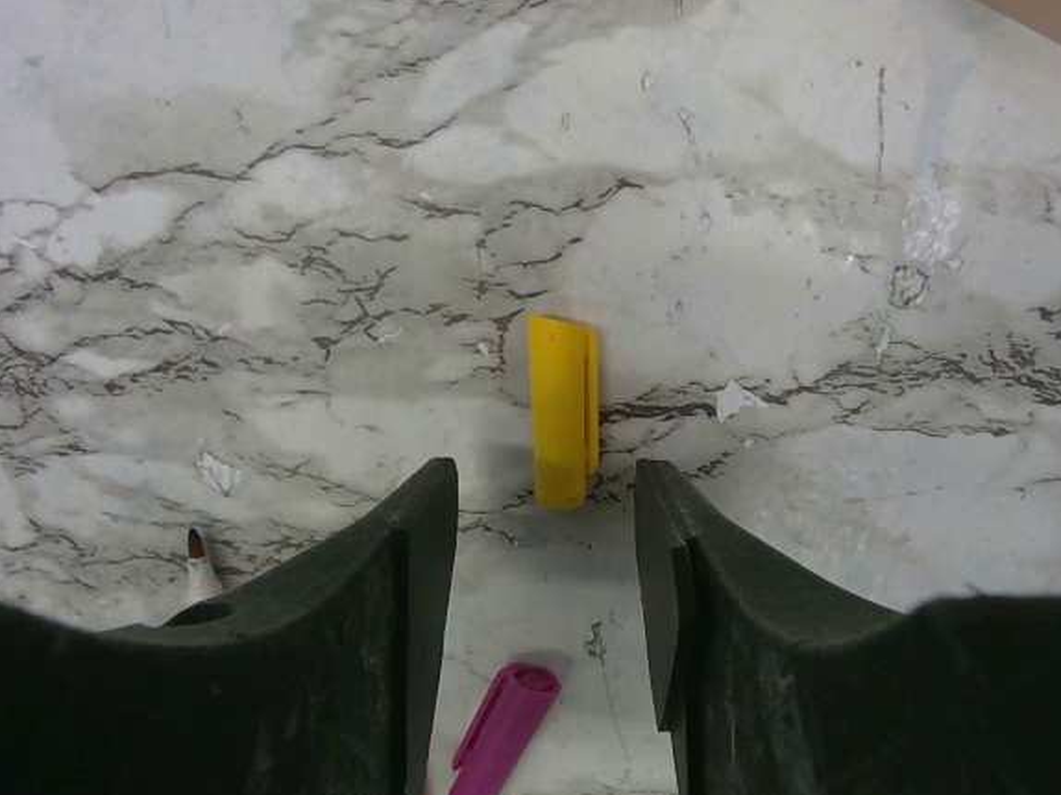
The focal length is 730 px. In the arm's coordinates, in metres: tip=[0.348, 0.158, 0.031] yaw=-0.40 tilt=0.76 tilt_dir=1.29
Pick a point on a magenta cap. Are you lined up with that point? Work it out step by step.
Magenta cap: at (503, 736)
Where the gripper would land if it went straight down: (551, 462)
Error right in the image ≈ -0.012 m
Error up in the image ≈ -0.066 m
Image right, in the arm's axes = (cos(yaw), sin(yaw)) = (cos(-0.40), sin(-0.40)) = (0.921, -0.389)
Image up, in the arm's axes = (-sin(yaw), cos(yaw)) = (0.389, 0.921)
Move = error right × image right + error up × image up = -0.012 × (0.921, -0.389) + (-0.066) × (0.389, 0.921) = (-0.037, -0.056) m
Target = tip + move = (0.348, 0.158) + (-0.037, -0.056) = (0.311, 0.102) m
Distance to move = √((-0.037)² + (-0.056)²) = 0.067 m
Lined up (within 0.02 m)? 0.067 ≥ 0.02, so no
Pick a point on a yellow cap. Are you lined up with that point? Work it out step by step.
Yellow cap: at (564, 407)
Where the gripper would land if it went straight down: (551, 462)
Error right in the image ≈ 0.003 m
Error up in the image ≈ 0.012 m
Image right, in the arm's axes = (cos(yaw), sin(yaw)) = (cos(-0.40), sin(-0.40)) = (0.921, -0.389)
Image up, in the arm's axes = (-sin(yaw), cos(yaw)) = (0.389, 0.921)
Move = error right × image right + error up × image up = 0.003 × (0.921, -0.389) + 0.012 × (0.389, 0.921) = (0.007, 0.010) m
Target = tip + move = (0.348, 0.158) + (0.007, 0.010) = (0.355, 0.168) m
Distance to move = √(0.007² + 0.010²) = 0.012 m
Lined up (within 0.02 m)? 0.012 < 0.02, so yes
